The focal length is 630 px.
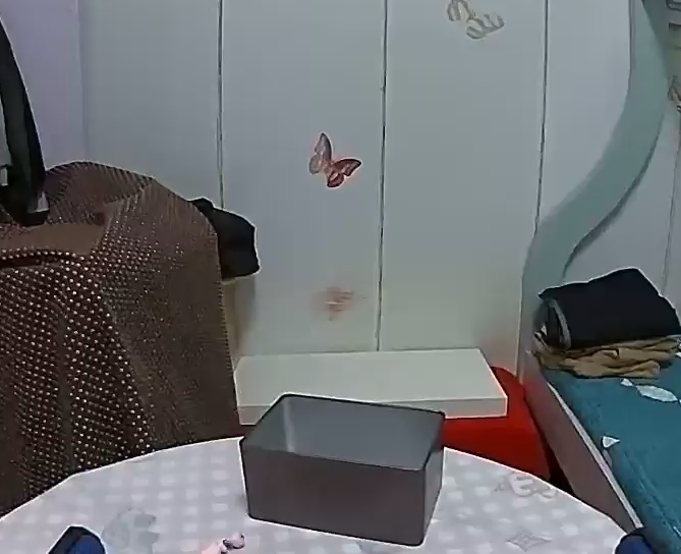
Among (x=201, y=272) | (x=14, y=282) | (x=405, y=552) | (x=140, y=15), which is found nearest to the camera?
(x=405, y=552)

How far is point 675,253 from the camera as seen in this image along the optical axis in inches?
61.66

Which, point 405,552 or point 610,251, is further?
point 610,251

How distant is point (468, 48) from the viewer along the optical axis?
1.463 meters

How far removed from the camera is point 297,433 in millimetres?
544

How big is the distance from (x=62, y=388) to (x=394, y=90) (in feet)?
3.421

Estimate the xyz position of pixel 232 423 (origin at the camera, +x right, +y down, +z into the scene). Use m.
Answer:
(-0.225, 0.299, 1.267)

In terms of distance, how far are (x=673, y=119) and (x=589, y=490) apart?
1.010 metres

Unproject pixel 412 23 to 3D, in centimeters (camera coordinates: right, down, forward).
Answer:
(17.1, -62.3, 145.0)

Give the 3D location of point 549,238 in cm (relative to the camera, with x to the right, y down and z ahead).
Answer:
(53.2, -10.6, 155.5)

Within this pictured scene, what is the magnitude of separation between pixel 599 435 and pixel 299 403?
816 mm

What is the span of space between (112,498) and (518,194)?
1300 mm

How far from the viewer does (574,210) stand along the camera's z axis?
1535 mm

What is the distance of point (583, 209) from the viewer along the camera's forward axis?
1532 millimetres

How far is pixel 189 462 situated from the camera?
0.556 meters

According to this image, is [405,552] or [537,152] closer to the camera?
[405,552]

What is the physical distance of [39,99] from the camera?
4.624 ft

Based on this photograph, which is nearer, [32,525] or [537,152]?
[32,525]

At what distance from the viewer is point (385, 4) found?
1.438 m

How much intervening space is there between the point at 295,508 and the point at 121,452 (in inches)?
19.08

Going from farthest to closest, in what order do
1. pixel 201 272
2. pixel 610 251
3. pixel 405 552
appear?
pixel 610 251, pixel 201 272, pixel 405 552

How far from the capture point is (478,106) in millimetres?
1499

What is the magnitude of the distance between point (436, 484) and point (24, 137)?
1287mm
